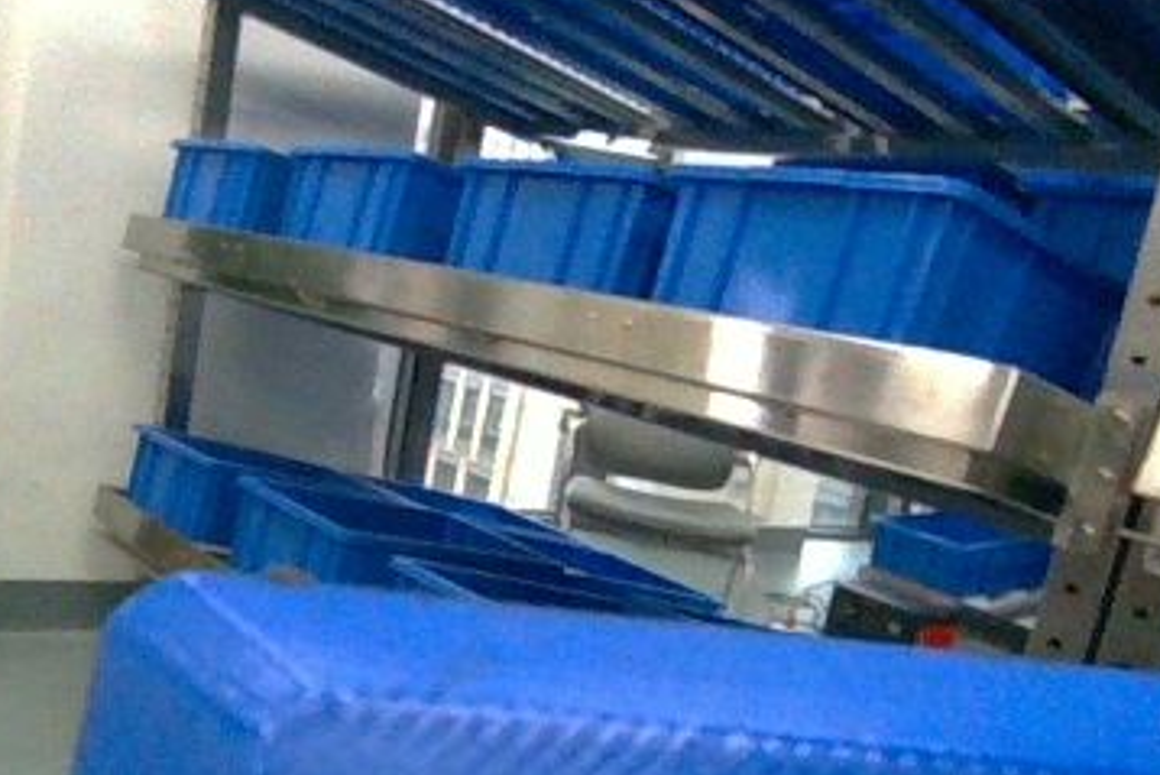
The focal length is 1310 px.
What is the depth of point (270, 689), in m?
0.07
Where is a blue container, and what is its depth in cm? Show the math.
Location: (377, 202)
Endpoints: (363, 251), (378, 152)
Apparent size = sqrt((378 - 363)^2 + (251 - 152)^2) = 100 px
Physical size: about 14.7 cm
Depth = focal length * physical size / apparent size = 1310 * 14.7 / 100 = 192.6 cm
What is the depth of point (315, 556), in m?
2.06
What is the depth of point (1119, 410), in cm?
108.7
